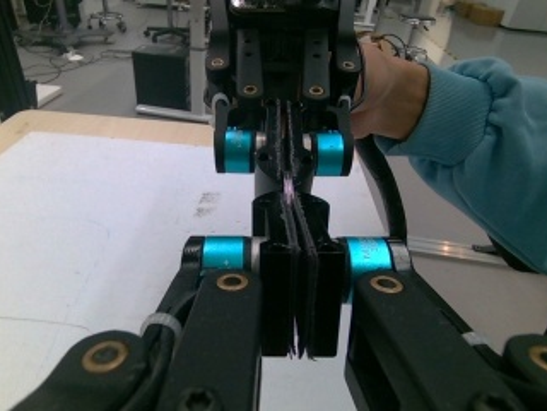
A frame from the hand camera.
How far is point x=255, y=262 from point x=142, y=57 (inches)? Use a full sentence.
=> The vector from point x=255, y=262 to point x=142, y=57 has a length of 87.0in.
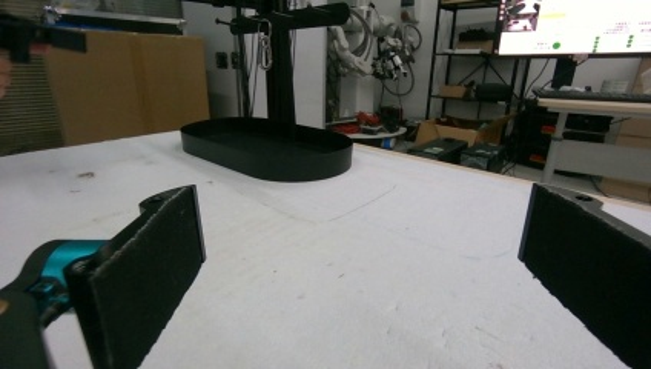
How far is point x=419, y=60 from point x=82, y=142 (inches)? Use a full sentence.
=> The vector from point x=419, y=60 to point x=82, y=142 has a length of 116.6in.
